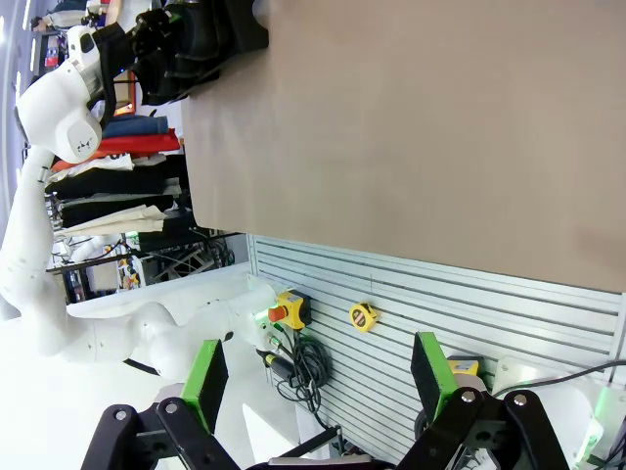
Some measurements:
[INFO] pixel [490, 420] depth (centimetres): 9
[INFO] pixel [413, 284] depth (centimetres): 64
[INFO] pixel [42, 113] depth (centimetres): 40
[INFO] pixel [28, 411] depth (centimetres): 102
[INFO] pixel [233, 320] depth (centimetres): 93
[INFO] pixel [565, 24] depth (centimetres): 23
